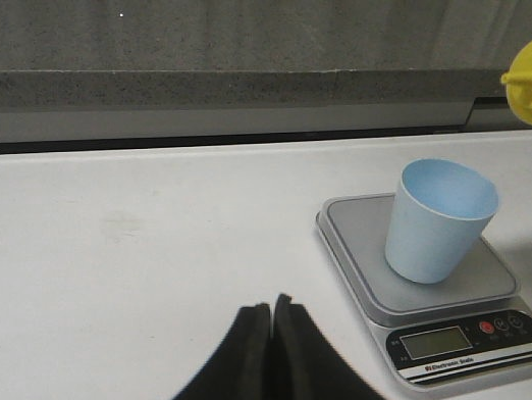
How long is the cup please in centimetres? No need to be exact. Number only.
10
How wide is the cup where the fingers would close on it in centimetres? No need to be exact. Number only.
7
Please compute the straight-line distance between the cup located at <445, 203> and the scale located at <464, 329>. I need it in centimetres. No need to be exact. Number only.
10
